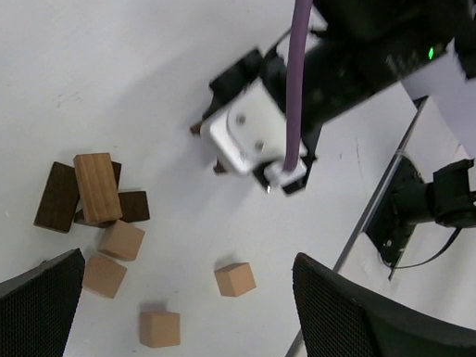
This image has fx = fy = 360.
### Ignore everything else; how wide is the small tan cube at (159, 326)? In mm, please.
roughly 38 mm

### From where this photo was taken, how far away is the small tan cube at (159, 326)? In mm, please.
roughly 338 mm

